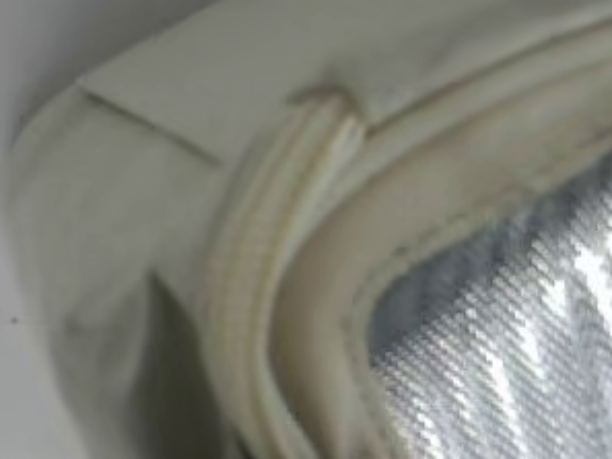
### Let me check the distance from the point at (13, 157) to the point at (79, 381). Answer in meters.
They're about 0.051 meters apart.

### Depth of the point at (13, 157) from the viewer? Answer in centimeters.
Its depth is about 21.9 centimeters.

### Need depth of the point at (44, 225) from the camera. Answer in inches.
About 8.5 inches.

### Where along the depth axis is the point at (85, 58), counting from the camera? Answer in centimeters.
I'd say 22.2 centimeters.

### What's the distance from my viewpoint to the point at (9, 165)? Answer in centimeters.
Its depth is about 21.9 centimeters.

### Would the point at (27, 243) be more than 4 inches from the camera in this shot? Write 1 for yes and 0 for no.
1

